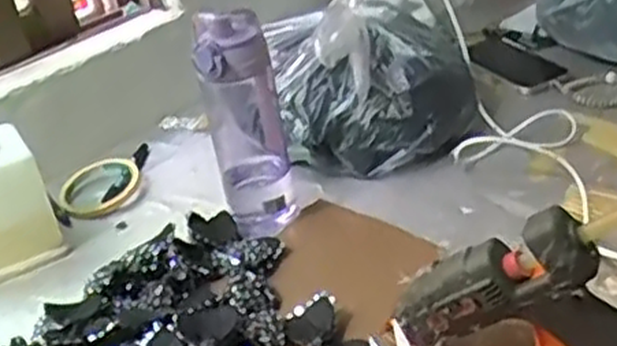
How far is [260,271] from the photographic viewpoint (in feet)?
2.36

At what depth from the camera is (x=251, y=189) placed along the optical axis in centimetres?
80.0

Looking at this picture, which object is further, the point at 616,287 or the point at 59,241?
the point at 59,241

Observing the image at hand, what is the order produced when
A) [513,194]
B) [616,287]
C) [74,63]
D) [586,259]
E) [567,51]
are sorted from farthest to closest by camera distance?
[567,51]
[74,63]
[513,194]
[616,287]
[586,259]

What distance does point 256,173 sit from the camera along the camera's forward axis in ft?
2.65

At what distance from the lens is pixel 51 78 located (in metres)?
0.95

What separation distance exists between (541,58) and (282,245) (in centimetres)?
50.5

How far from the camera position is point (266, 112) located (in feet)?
2.64

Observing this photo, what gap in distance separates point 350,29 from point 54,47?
38.0cm

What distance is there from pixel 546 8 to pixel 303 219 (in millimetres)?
470

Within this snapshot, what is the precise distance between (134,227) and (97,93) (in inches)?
9.12

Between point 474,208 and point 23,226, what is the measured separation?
438mm

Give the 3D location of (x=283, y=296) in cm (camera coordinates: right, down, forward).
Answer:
(-2.2, 10.8, 70.7)

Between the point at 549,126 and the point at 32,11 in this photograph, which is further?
the point at 32,11

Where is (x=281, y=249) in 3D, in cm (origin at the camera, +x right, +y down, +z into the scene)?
(-2.5, 7.2, 75.4)

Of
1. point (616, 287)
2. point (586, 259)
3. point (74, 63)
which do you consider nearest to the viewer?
point (586, 259)

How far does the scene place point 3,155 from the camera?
77.8cm

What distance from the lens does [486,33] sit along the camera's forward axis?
1.12 m

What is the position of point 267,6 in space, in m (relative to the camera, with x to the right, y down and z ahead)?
(-0.062, -0.255, 1.243)

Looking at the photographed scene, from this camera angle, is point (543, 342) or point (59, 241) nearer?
point (543, 342)

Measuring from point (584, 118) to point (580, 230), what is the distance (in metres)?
0.42

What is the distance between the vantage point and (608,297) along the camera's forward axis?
2.150 ft

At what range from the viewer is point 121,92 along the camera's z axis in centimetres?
102.6
